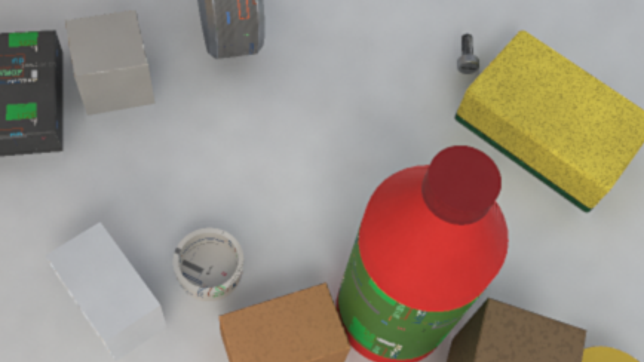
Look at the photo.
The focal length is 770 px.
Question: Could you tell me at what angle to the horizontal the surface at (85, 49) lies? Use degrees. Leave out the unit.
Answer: 0

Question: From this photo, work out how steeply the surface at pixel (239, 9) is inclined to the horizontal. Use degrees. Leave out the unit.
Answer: 58

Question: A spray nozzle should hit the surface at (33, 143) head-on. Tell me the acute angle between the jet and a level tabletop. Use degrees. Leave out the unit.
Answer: 0

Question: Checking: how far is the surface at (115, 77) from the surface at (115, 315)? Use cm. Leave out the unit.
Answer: 15.1

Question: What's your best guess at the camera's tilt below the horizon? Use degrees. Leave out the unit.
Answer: 62

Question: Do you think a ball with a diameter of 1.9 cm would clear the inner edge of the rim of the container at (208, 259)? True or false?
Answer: true

